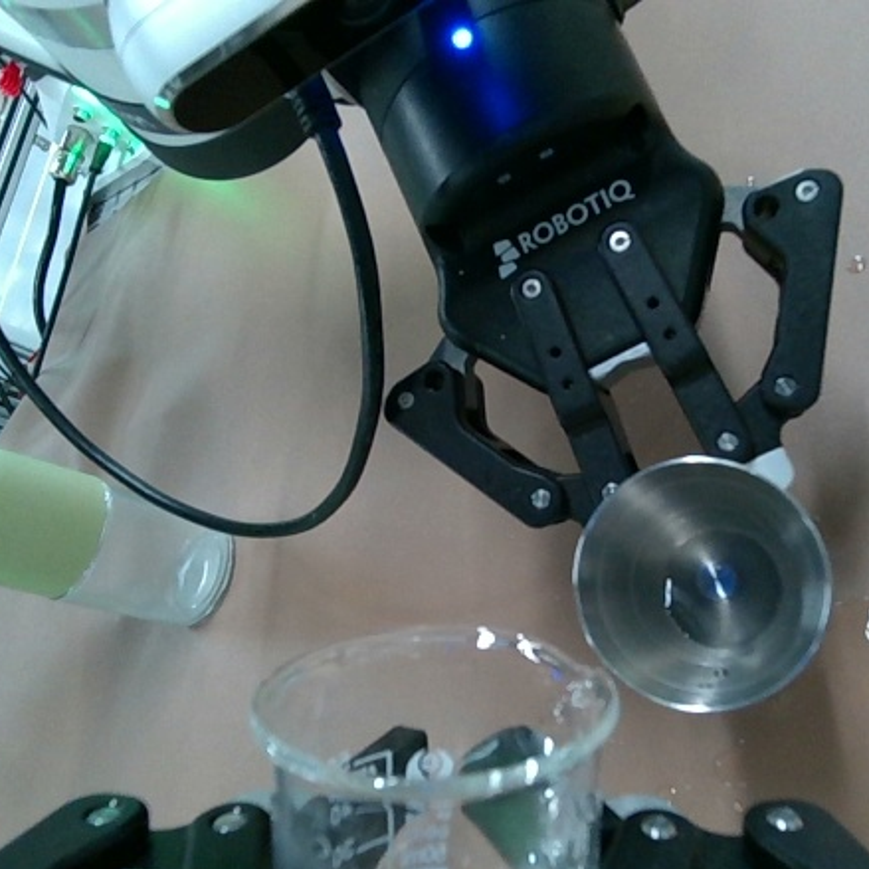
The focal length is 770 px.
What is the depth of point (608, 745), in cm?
29.0
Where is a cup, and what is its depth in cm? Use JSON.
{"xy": [436, 816], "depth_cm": 9.6}
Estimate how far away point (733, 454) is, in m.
0.188
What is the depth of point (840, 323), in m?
0.290
